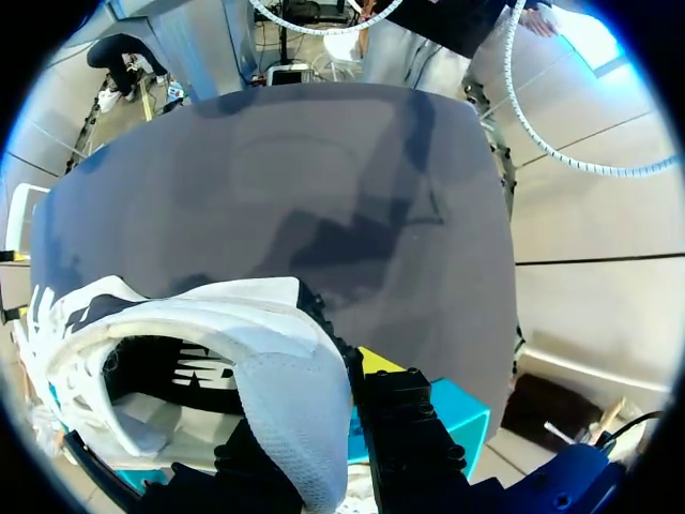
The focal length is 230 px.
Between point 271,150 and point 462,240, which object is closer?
point 271,150

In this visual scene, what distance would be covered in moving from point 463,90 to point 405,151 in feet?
6.201

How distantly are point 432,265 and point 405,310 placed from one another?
96 mm

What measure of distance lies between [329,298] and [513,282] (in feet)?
1.430

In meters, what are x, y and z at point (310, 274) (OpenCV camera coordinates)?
(-0.047, 0.020, 0.354)

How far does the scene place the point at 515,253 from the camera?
1.111 metres

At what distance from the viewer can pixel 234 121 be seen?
341mm

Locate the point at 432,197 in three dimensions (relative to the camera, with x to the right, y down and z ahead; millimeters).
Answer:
(176, -123, 395)

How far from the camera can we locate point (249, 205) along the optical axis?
342 millimetres

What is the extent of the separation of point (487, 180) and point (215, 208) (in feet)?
1.872

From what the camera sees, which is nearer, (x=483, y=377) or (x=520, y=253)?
(x=483, y=377)

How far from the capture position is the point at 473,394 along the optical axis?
1.307ft

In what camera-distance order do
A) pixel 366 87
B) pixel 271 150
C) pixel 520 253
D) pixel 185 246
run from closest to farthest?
pixel 185 246 < pixel 271 150 < pixel 366 87 < pixel 520 253

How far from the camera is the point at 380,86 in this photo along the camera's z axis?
391mm

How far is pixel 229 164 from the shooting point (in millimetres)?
338

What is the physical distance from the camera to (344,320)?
0.359 meters

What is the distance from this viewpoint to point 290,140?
0.356 m

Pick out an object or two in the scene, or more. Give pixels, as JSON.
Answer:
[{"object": "heel collar", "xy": [290, 396]}]
